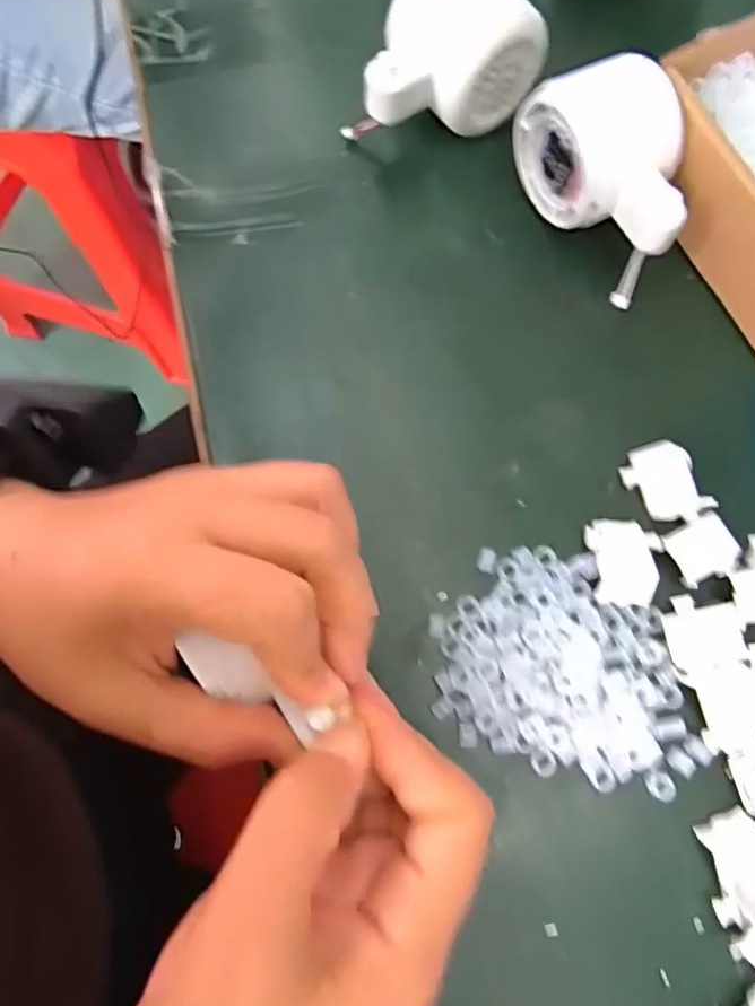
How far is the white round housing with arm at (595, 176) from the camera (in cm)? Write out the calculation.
Opposite edges: (618, 53), (620, 310)
Actual size ~ 11.5 cm
Apparent size = sqrt((620 - 618)**2 + (310 - 53)**2) = 257 px
Focal length ~ 650 px
Distance = focal length * actual size / apparent size = 650 * 11.5 / 257 = 29.1 cm
